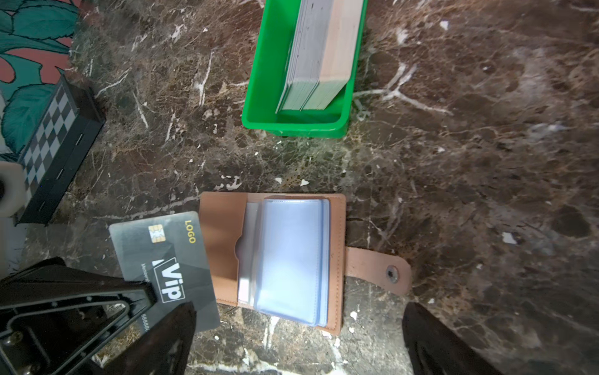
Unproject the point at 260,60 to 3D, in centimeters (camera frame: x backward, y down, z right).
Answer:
(-19.0, -11.4, -3.4)

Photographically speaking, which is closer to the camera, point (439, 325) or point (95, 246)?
point (439, 325)

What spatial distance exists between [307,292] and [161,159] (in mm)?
264

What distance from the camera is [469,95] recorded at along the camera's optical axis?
0.155 meters

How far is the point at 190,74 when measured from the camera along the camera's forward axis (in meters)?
0.294

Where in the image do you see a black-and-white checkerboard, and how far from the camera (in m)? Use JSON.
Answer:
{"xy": [52, 130], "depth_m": 0.375}

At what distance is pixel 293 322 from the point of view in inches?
6.95

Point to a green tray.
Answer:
(292, 124)

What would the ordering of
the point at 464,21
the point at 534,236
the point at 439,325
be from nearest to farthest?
1. the point at 439,325
2. the point at 534,236
3. the point at 464,21

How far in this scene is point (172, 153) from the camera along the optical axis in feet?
0.942

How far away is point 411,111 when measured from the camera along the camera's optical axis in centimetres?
17.0

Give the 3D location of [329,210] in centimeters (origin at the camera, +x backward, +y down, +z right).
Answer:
(-18.0, 1.3, 2.8)

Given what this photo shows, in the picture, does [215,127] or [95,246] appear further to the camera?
[95,246]

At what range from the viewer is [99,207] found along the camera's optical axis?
0.346 m

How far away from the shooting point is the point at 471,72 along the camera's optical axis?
0.513 ft

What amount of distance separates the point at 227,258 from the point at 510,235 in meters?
0.225

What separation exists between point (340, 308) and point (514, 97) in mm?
188

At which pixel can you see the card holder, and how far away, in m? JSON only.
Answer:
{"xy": [224, 233], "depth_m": 0.217}

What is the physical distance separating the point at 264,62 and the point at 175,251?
167 millimetres

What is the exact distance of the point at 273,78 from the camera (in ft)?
0.670
